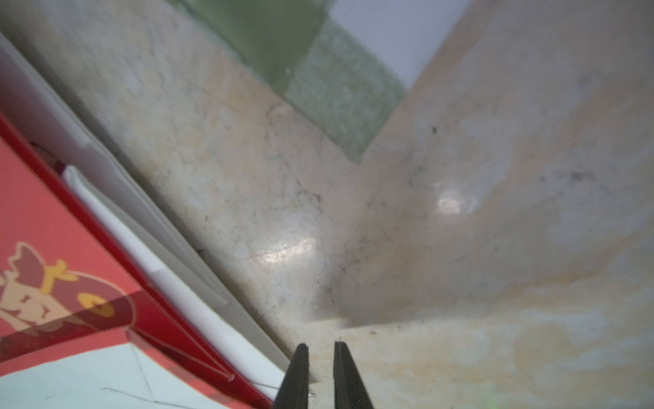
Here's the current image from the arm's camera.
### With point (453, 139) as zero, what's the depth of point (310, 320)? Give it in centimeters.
approximately 4.2 cm

